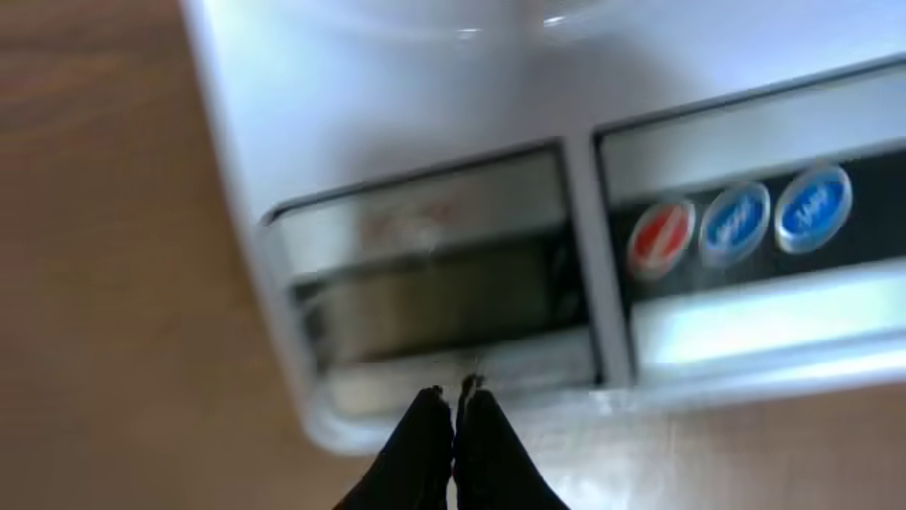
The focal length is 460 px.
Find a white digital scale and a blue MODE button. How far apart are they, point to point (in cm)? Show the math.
White digital scale: at (548, 184), depth ≈ 9.5 cm
Blue MODE button: at (816, 199), depth ≈ 8.9 cm
Difference in the image plane ≈ 5.2 cm
Depth difference = 9.5 − 8.9 = 0.6 cm
Straight-line distance = √(difference in the image plane² + depth difference²) = √(5.2² + 0.6²) = 5.2 cm
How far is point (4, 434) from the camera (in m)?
0.15
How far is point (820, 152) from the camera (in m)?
0.09
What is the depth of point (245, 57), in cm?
10.0
